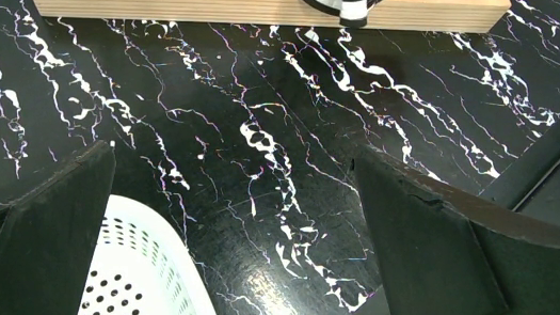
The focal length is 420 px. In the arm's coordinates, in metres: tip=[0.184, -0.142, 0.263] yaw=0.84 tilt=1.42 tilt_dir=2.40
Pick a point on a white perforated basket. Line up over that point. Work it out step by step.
White perforated basket: pixel (145, 296)
Spot straight below the gripper: (212, 269)
Error right in the picture ≈ -0.055 m
Error up in the picture ≈ -0.024 m
Picture right, in the arm's axes = (cos(yaw), sin(yaw)) = (cos(0.84), sin(0.84)) = (0.667, 0.745)
Picture up, in the arm's axes = (-sin(yaw), cos(yaw)) = (-0.745, 0.667)
Move = error right × picture right + error up × picture up = -0.055 × (0.667, 0.745) + (-0.024) × (-0.745, 0.667) = (-0.019, -0.057) m
New position = tip + move = (0.184, -0.142) + (-0.019, -0.057) = (0.165, -0.199) m
Length of the move = √((-0.019)² + (-0.057)²) = 0.060 m
Already lined up (within 0.02 m)? 0.060 ≥ 0.02, so no
